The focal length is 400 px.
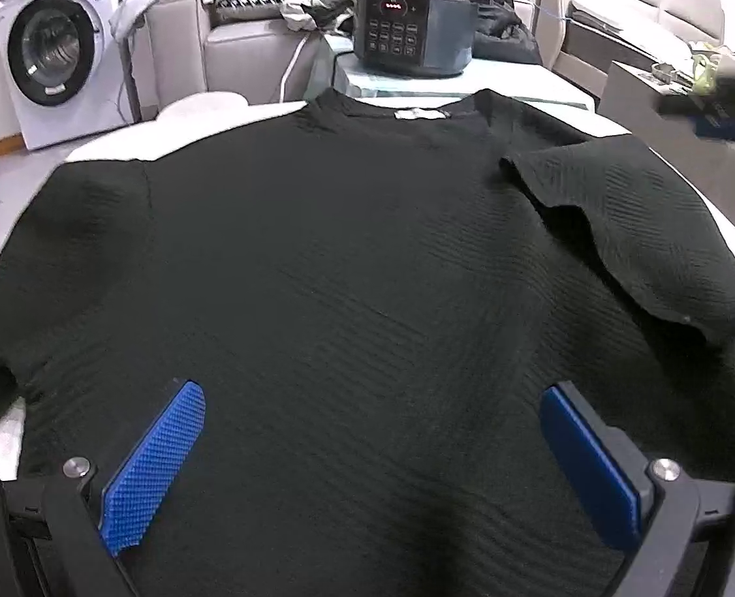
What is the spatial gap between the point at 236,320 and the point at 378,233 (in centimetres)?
10.9

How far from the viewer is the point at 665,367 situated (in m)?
0.195

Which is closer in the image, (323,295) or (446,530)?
(446,530)

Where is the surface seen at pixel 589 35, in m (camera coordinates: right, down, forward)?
(1.216, -1.407, 1.597)

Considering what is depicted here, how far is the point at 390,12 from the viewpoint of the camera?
748 millimetres

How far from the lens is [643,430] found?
0.548ft

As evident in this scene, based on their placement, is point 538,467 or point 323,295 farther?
point 323,295

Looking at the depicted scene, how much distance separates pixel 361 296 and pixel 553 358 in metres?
0.111

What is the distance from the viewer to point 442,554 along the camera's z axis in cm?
13.3

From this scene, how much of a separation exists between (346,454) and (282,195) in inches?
7.67

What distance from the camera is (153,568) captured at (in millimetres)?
117

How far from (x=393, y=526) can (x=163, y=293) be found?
0.173 metres

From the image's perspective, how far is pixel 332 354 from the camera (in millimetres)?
196

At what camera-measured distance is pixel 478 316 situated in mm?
217

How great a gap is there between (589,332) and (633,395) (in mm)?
47

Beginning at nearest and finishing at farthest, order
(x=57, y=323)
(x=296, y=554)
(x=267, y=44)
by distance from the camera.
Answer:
1. (x=296, y=554)
2. (x=57, y=323)
3. (x=267, y=44)

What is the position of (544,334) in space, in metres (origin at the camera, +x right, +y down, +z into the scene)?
(0.099, 0.021, 0.210)

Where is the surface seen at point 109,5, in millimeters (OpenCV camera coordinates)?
(-1119, -1225, 1109)

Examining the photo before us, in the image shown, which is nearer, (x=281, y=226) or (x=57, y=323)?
(x=57, y=323)

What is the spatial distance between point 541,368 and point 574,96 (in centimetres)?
104.6

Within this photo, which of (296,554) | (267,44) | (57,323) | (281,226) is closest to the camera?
(296,554)

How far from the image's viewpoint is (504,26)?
1038mm

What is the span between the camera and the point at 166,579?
0.114m
